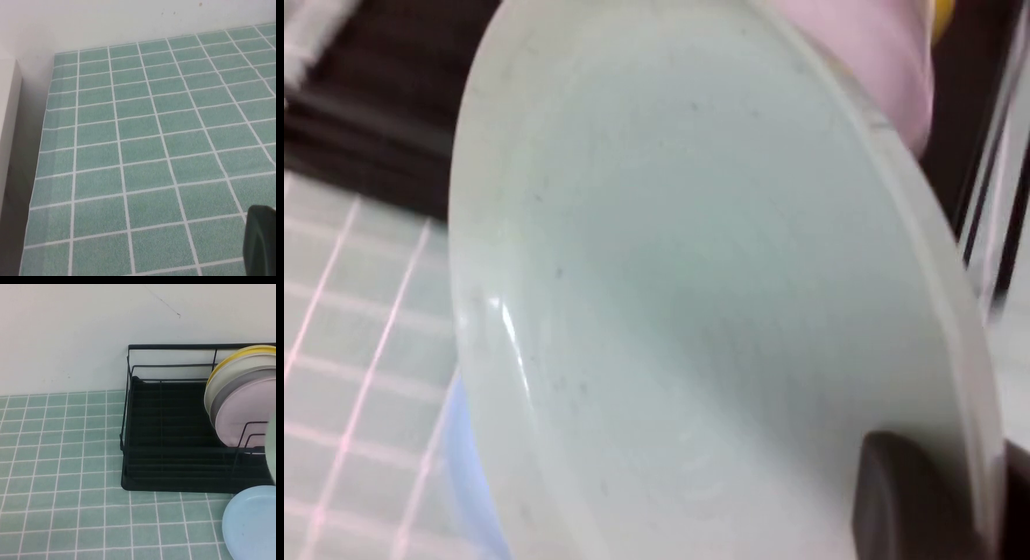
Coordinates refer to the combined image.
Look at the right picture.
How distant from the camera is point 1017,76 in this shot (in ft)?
1.619

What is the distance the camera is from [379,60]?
1.639ft

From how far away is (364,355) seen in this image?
43.9cm

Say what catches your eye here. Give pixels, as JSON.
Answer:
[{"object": "plate", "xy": [693, 316]}]

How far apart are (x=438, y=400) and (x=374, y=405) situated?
3.9 cm

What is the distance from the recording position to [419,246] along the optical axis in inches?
18.20

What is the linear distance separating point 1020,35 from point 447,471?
1.578 ft

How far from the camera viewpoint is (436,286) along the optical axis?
45.3 cm

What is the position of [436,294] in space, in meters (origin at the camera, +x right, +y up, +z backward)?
(-0.134, -0.004, -0.451)

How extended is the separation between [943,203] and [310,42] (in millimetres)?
449

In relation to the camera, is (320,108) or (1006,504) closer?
(1006,504)

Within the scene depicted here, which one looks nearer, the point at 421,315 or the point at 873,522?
the point at 873,522

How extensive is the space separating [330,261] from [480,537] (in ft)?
0.664

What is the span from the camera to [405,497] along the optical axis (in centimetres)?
40.9

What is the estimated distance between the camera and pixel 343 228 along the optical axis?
46.8 cm

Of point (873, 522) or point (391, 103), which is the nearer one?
point (873, 522)

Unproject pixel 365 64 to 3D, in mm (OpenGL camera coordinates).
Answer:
(-197, 157, -498)

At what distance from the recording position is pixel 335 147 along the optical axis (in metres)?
0.473
